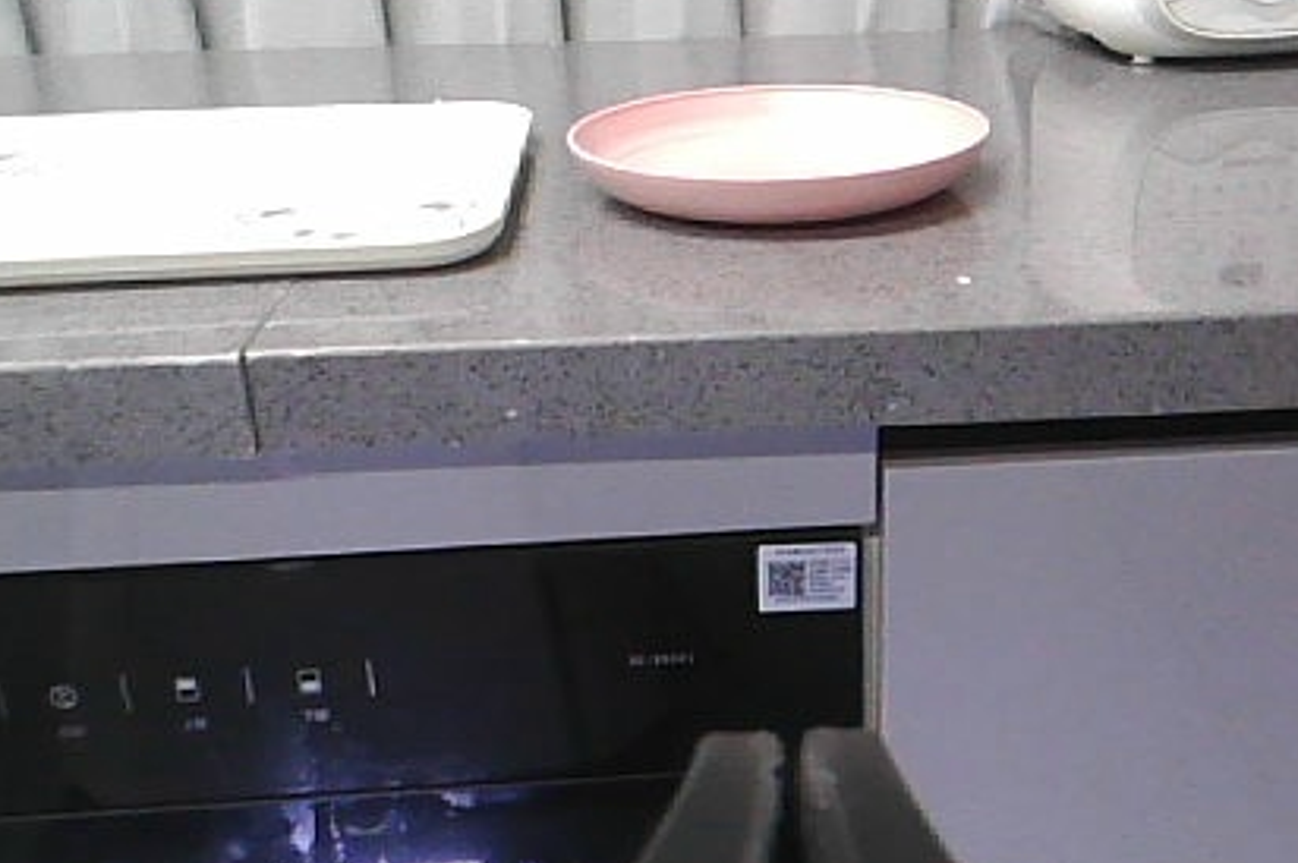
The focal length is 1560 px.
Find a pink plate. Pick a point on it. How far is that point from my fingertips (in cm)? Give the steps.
Where the fingertips would meet: at (796, 852), depth ~ 12.0 cm
Pink plate: at (719, 152), depth ~ 77.7 cm
Ahead = object depth - fingertip depth = 77.7 - 12.0 = 65.7 cm
Right of the fingertips ~ -3.7 cm
Down from the fingertips ~ -18.4 cm
Distance = sqrt(ahead**2 + right**2 + down**2) = sqrt(65.7**2 + (-3.7)**2 + (-18.4)**2) = 68.3 cm
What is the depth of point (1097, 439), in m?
0.607
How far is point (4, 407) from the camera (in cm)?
55.2
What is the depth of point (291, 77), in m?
1.030
